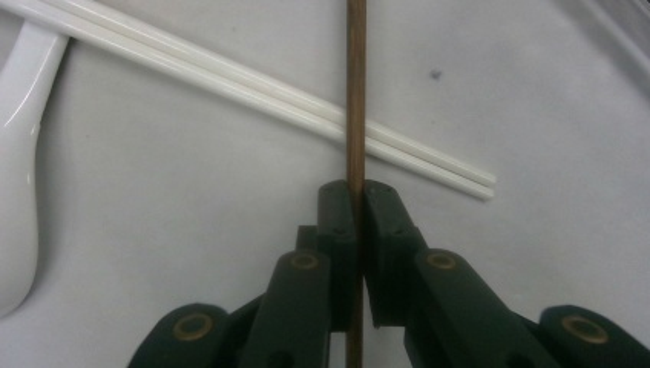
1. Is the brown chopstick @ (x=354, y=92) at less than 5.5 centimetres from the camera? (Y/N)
N
